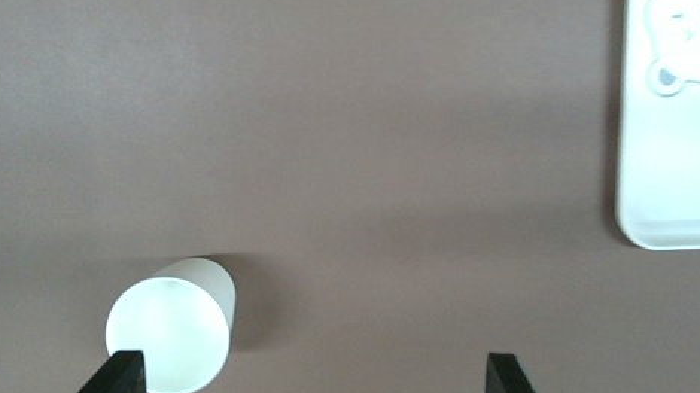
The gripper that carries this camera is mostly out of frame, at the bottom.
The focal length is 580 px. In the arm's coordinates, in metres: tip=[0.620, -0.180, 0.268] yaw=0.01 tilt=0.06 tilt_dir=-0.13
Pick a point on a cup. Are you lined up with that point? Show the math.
Cup: pixel (173, 316)
Where the gripper would land: (318, 214)
Gap right in the image ~ -0.091 m
Gap up in the image ~ -0.047 m
Image right, in the arm's axes = (cos(yaw), sin(yaw)) = (cos(0.01), sin(0.01)) = (1.000, 0.010)
Image up, in the arm's axes = (-sin(yaw), cos(yaw)) = (-0.010, 1.000)
Move = gap right * image right + gap up * image up = -0.091 * (1.000, 0.010) + (-0.047) * (-0.010, 1.000) = (-0.091, -0.048) m
Goal = tip + move = (0.620, -0.180) + (-0.091, -0.048) = (0.529, -0.228) m
Length of the move = sqrt((-0.091)**2 + (-0.048)**2) = 0.103 m
Lined up (within 0.02 m)? 0.103 >= 0.02, so no
